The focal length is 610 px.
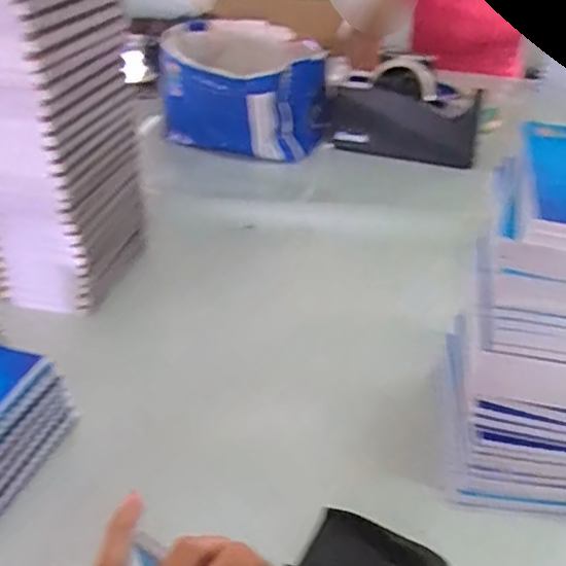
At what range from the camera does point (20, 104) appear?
1.434ft

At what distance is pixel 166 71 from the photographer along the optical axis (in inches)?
28.81

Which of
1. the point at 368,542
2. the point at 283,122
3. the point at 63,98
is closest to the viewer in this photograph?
the point at 368,542

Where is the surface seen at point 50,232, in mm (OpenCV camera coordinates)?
(-190, -42, 496)

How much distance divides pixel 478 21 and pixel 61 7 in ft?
2.95

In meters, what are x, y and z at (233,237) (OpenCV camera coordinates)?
(-0.052, -0.048, 0.632)

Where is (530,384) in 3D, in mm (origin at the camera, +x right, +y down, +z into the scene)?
(145, 59, 355)

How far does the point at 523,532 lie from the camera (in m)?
0.39

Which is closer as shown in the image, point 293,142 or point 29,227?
point 29,227

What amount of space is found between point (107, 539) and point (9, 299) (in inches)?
13.05

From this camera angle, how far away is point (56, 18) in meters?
0.42

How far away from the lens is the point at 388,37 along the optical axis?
1.09 meters

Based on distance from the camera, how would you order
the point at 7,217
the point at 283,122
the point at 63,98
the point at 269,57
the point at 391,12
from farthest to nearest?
the point at 391,12 > the point at 269,57 > the point at 283,122 > the point at 7,217 > the point at 63,98

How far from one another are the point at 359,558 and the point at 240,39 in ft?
2.35

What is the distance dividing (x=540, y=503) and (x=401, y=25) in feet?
3.19

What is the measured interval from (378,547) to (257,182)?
0.52m

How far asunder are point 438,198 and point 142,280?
365mm

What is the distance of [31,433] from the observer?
1.332ft

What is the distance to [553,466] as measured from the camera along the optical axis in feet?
1.23

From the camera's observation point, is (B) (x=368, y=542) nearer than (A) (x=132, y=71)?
Yes

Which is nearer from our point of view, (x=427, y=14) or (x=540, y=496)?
(x=540, y=496)

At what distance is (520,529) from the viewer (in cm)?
38.8

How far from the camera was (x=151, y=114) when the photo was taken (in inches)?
34.60
